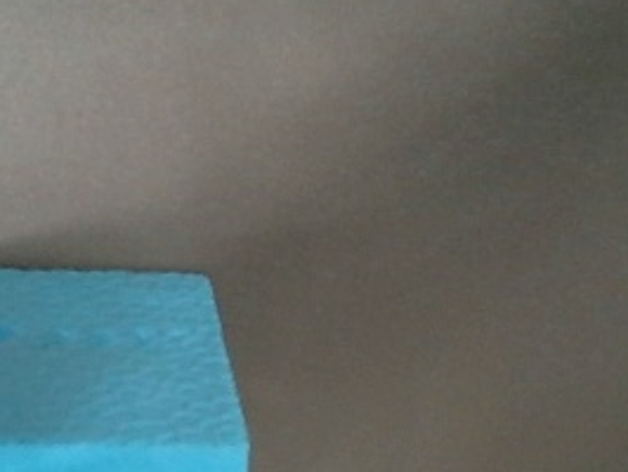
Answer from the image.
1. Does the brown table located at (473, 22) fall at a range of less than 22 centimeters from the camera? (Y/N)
Y
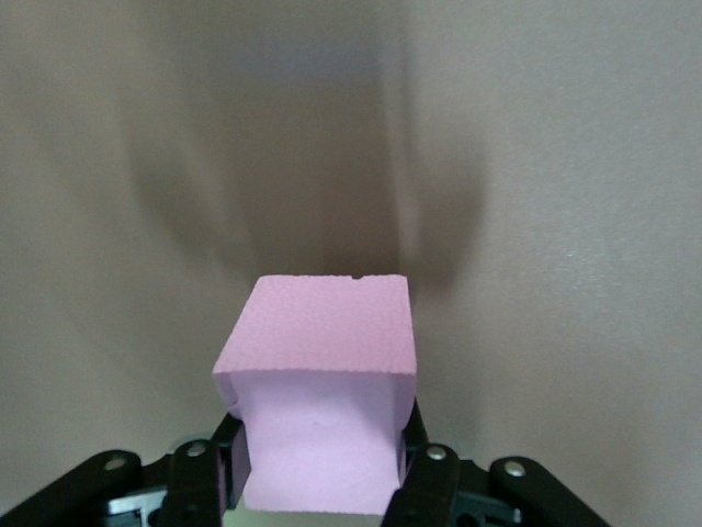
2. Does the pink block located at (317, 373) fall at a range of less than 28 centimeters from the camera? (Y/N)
Y
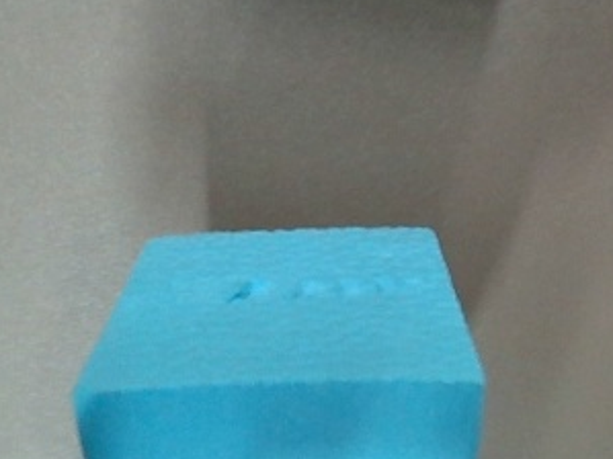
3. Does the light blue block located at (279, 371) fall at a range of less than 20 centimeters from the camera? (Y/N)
Y
